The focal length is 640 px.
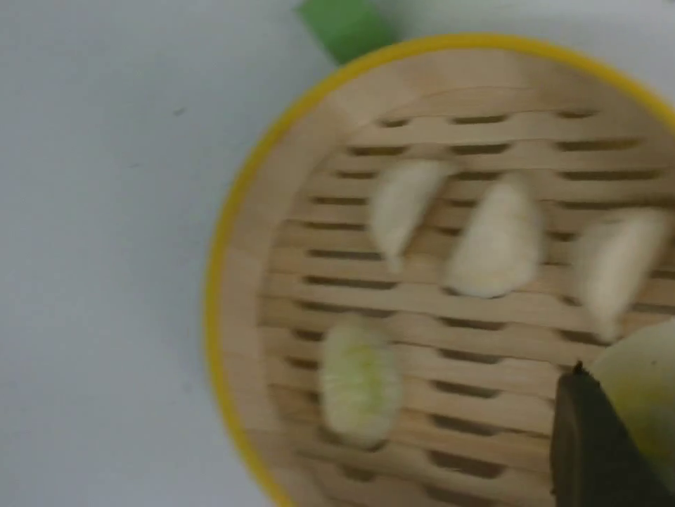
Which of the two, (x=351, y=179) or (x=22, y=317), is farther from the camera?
(x=22, y=317)

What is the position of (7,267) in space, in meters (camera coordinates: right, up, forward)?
(-0.229, -0.010, 0.470)

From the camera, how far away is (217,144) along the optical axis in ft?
1.346

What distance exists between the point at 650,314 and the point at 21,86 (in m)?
0.494

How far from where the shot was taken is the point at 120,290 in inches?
16.19

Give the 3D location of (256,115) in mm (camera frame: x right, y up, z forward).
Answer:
(-50, 85, 403)

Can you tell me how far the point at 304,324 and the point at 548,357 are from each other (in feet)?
0.379

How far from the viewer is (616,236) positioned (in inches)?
9.21

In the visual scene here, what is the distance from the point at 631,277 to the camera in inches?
9.23

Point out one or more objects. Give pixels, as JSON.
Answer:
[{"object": "pale green dumpling", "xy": [662, 381]}]

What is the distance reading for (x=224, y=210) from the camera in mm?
311

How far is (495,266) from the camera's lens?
0.262m

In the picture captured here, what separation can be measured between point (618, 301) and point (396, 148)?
129mm

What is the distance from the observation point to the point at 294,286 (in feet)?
1.031

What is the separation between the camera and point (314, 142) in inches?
12.40

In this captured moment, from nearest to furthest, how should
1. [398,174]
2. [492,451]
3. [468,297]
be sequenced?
[492,451]
[468,297]
[398,174]

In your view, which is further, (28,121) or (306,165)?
(28,121)

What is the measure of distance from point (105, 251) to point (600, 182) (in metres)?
0.311
